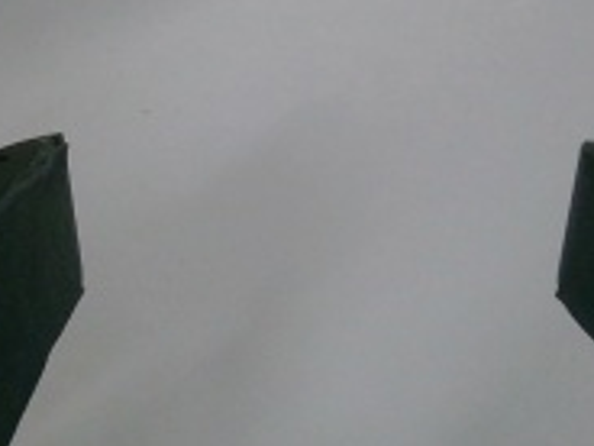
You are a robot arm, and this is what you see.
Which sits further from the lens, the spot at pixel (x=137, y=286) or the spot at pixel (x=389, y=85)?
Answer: The spot at pixel (x=389, y=85) sits farther back.
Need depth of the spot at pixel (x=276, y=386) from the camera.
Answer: Approximately 16.9 centimetres.
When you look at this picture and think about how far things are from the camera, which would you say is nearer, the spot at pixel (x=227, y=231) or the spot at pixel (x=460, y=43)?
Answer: The spot at pixel (x=227, y=231), by the look of it.
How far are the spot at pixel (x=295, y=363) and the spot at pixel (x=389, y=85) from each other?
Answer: Close to 9.1 centimetres.
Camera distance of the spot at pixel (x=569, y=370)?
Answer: Roughly 19.2 centimetres from the viewpoint.
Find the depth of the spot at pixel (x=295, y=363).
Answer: The depth is 17.3 centimetres.
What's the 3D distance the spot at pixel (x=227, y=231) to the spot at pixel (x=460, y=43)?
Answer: roughly 10.4 centimetres
